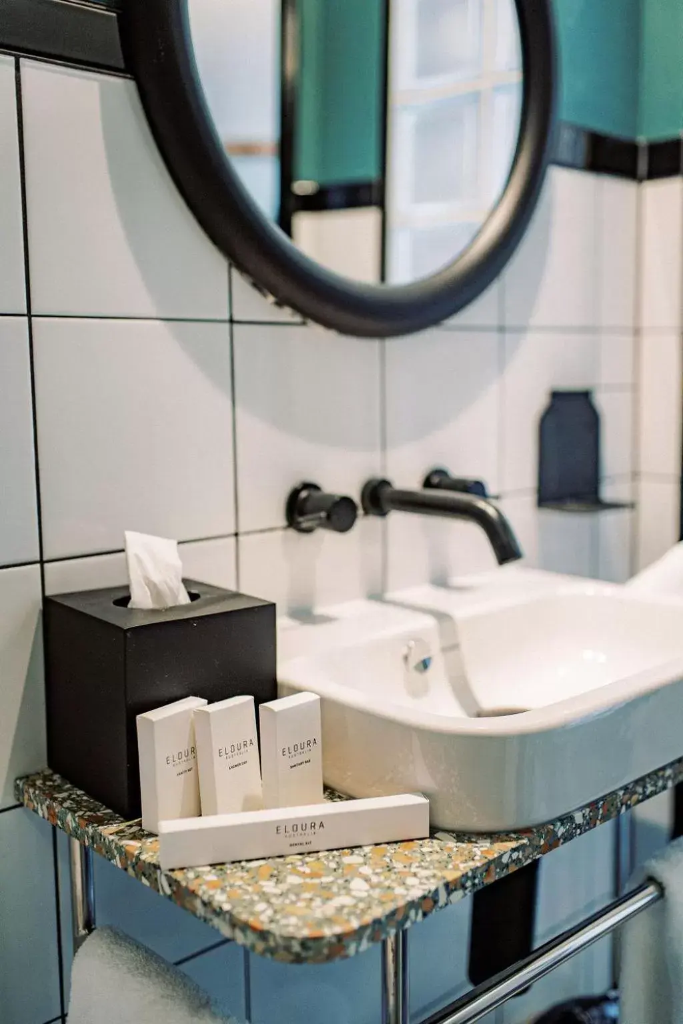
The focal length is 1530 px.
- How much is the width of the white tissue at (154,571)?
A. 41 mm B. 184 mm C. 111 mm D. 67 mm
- A
